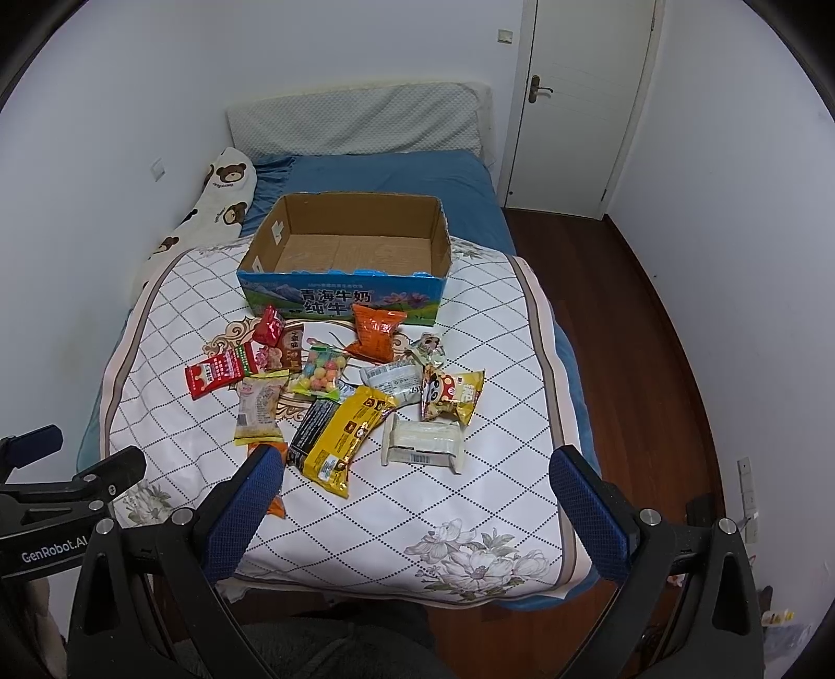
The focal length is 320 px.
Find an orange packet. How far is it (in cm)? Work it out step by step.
Position in the image: (375, 324)
Edge pixels: (371, 360), (379, 310)
Apparent size = √((379 - 371)² + (360 - 310)²) = 51 px
True size ≈ 8.1 cm
Distance = focal length × true size / apparent size = 320 × 8.1 / 51 = 50.8 cm
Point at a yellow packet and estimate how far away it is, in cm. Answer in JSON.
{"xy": [332, 432], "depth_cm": 43.9}
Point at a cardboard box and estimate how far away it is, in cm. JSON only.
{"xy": [323, 253], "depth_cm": 62.9}
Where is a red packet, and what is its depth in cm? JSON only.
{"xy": [230, 366], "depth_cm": 47.1}
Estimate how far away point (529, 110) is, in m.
1.408
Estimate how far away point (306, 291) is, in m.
0.478
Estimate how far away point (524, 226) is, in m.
1.931
